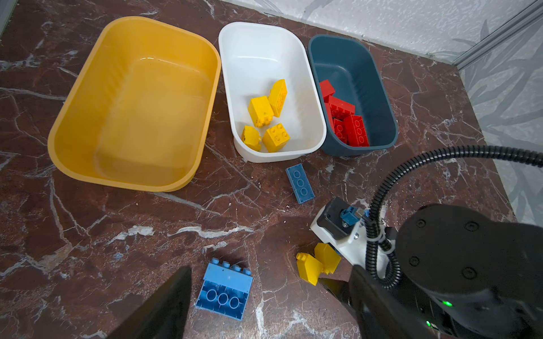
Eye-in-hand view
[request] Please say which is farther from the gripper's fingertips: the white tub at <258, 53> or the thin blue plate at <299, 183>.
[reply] white tub
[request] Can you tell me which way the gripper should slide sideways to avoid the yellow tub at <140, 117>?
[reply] right
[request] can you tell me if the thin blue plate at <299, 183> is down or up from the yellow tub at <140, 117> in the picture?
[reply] down
